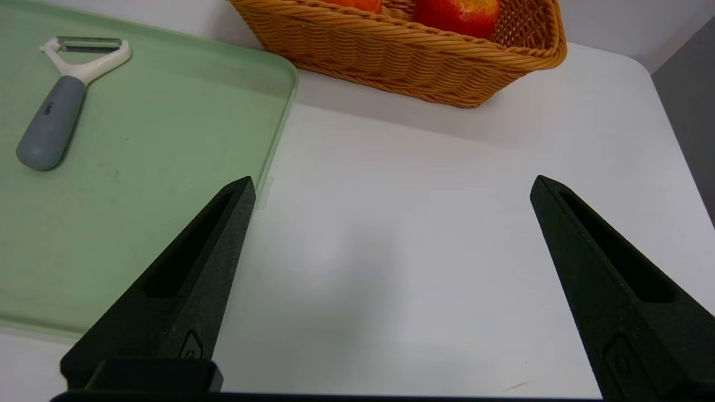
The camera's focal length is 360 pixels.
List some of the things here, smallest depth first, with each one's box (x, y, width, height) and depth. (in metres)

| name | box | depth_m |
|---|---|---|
| gray vegetable peeler | [16, 36, 115, 134] | 0.248 |
| green tray | [0, 0, 298, 337] | 0.288 |
| brown wicker basket | [231, 0, 335, 107] | 0.298 |

